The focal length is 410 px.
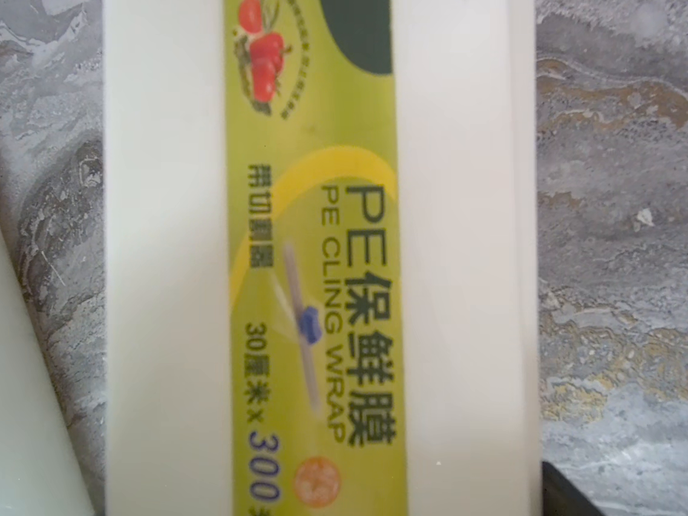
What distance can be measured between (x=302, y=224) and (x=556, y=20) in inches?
6.33

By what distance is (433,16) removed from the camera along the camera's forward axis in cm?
7.6

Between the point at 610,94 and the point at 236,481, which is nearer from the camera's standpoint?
the point at 236,481

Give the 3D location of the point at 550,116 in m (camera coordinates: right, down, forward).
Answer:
(0.087, -0.056, 0.169)

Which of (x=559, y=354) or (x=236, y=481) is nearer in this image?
(x=236, y=481)

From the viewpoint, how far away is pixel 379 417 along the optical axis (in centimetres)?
7.4

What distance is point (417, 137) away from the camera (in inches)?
2.97

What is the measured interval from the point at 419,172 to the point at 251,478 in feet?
0.198

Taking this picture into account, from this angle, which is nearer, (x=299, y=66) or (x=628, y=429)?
(x=299, y=66)

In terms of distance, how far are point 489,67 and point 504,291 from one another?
3.9cm

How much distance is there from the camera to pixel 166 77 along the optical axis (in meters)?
0.076

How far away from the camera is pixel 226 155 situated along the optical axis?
0.076 meters

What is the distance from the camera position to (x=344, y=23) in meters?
0.076

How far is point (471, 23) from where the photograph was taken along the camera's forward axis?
0.076 meters

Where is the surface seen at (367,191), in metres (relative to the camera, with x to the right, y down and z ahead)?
(0.004, -0.012, 0.075)

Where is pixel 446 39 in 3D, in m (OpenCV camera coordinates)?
(0.019, -0.038, 0.076)

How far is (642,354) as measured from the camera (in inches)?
6.30

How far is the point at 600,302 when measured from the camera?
0.164m

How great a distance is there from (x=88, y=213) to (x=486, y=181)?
0.797 feet

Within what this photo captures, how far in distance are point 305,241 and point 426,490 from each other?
0.157 ft

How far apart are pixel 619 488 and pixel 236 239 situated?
7.14 inches
